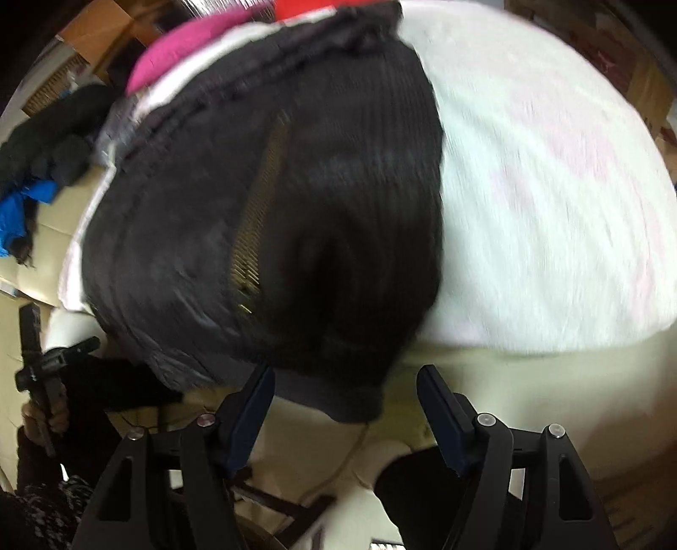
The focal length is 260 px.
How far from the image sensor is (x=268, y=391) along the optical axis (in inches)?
4.00

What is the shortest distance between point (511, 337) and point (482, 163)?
0.298 feet

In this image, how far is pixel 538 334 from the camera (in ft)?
0.341

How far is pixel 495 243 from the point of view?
0.106m

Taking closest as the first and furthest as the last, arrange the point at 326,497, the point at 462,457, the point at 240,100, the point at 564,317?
1. the point at 462,457
2. the point at 564,317
3. the point at 240,100
4. the point at 326,497

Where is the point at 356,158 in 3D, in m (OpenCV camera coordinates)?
(0.006, -0.063, 0.105)

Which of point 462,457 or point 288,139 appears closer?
point 462,457

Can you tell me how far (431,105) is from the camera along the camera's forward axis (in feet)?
0.329

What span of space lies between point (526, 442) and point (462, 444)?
0.025 meters

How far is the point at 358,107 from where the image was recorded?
0.356 feet

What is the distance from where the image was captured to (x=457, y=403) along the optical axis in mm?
80

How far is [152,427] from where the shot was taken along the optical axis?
51.2cm

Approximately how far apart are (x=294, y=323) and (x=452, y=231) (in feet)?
0.309

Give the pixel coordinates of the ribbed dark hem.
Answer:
(334, 402)

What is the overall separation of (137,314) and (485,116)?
30.5 centimetres

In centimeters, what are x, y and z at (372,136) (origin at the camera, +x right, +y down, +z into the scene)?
(1.4, -7.5, 10.3)

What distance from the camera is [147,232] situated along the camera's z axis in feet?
0.478

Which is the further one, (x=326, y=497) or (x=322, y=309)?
(x=326, y=497)
